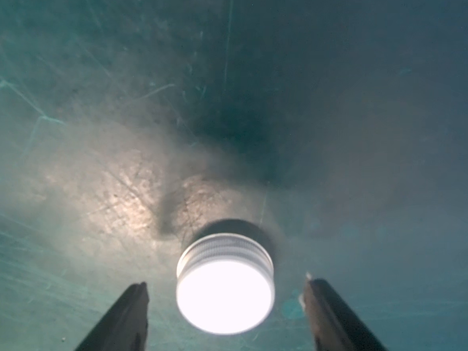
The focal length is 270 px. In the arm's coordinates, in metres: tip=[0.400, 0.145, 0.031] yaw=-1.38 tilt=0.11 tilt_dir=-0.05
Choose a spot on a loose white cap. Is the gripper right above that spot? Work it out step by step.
Loose white cap: pixel (225, 295)
Where the gripper would land: (235, 284)
Gap right in the image ≈ -0.003 m
Gap up in the image ≈ -0.006 m
Image right, in the arm's axes = (cos(yaw), sin(yaw)) = (cos(-1.38), sin(-1.38)) = (0.190, -0.982)
Image up, in the arm's axes = (-sin(yaw), cos(yaw)) = (0.982, 0.190)
Move = gap right × image right + gap up × image up = -0.003 × (0.190, -0.982) + (-0.006) × (0.982, 0.190) = (-0.006, 0.002) m
Target = tip + move = (0.400, 0.145) + (-0.006, 0.002) = (0.394, 0.147) m
Length of the move = √((-0.006)² + 0.002²) = 0.006 m
Lined up (within 0.02 m)? 0.006 < 0.02, so yes
